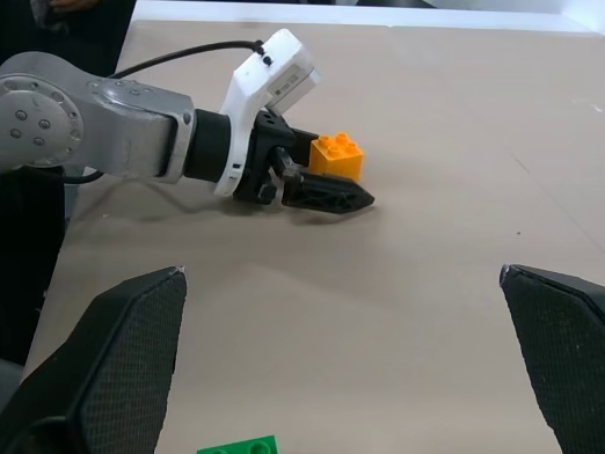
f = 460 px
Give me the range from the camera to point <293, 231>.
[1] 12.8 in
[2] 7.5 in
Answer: 1
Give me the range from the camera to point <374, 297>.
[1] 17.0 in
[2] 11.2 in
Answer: 2
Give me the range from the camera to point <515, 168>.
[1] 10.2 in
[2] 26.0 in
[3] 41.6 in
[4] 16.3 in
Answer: 4
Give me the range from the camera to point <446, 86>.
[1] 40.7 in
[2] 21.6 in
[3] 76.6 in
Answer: 2
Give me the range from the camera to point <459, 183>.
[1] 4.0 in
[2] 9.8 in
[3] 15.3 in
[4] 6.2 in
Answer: 3
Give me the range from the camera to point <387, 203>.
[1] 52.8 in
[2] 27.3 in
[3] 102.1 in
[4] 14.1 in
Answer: 4
